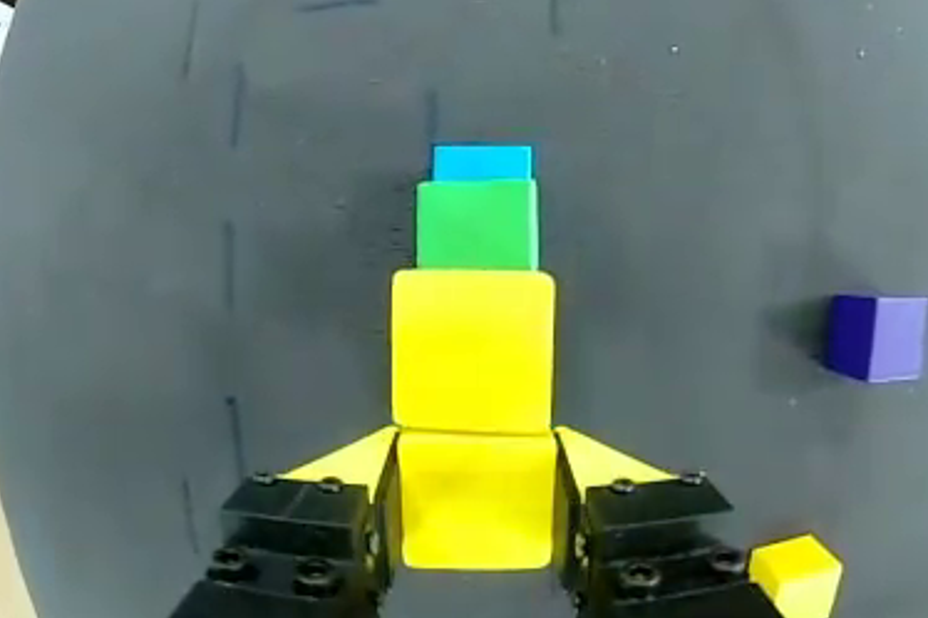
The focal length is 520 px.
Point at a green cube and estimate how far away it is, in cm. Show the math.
Position in the image: (477, 229)
Opposite edges: (418, 225), (537, 225)
Span in pixels = 537 - 418 = 119 px
Actual span: about 2.8 cm
Depth = focal length * actual span / span in pixels = 520 * 2.8 / 119 = 12.2 cm
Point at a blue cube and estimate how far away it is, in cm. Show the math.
Position in the image: (482, 165)
Opposite edges: (432, 162), (534, 162)
Span in pixels = 534 - 432 = 102 px
Actual span: about 3.1 cm
Depth = focal length * actual span / span in pixels = 520 * 3.1 / 102 = 15.8 cm
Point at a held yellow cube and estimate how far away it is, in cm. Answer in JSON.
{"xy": [477, 500], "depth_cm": 9.2}
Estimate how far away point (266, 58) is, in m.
0.198
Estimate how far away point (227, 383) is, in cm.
19.0
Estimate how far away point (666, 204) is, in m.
0.179
